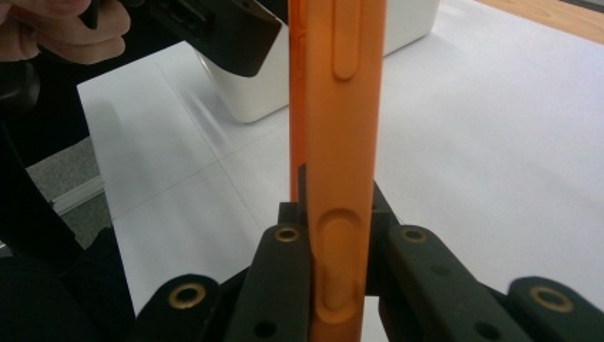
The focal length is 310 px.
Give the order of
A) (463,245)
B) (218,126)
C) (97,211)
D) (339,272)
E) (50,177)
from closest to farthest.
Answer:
(339,272) < (463,245) < (218,126) < (97,211) < (50,177)

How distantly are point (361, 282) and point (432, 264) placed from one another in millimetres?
16

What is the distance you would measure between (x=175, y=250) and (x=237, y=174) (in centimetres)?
8.3

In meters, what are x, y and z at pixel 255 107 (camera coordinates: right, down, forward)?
(-0.045, -0.063, 0.307)

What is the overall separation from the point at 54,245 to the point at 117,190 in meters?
0.251

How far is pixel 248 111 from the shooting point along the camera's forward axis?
1.012 feet

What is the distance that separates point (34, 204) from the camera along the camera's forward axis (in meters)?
0.405

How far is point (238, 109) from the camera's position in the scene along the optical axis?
0.305 meters

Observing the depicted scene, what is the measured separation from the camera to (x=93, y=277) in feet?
1.088

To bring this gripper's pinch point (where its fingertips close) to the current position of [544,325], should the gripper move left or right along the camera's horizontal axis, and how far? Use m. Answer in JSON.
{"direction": "right", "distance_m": 0.030}

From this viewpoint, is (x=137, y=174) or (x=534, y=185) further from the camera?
(x=137, y=174)

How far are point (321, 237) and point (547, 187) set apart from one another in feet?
0.814

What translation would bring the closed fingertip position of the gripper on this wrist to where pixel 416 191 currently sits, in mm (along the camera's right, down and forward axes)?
(84, 10, 137)

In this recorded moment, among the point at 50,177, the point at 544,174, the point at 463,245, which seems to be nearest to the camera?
the point at 463,245

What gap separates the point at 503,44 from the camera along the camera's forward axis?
341 mm

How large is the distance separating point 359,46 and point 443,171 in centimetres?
23.0

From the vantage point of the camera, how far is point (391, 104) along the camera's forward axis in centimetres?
31.2

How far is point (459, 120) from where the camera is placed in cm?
28.7

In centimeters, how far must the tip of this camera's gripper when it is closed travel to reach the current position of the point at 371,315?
12.9

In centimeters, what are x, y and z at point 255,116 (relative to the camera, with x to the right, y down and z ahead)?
(-4.7, -5.6, 31.6)

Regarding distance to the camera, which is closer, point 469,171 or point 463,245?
point 463,245

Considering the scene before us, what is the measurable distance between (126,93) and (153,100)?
48mm

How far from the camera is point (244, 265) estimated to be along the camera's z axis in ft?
0.767

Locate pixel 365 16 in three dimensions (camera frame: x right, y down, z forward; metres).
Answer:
(0.011, -0.027, 0.054)

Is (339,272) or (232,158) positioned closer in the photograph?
(339,272)

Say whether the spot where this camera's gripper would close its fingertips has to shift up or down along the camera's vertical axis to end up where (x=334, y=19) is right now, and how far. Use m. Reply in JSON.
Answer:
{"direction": "up", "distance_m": 0.033}

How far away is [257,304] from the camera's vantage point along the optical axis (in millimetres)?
52
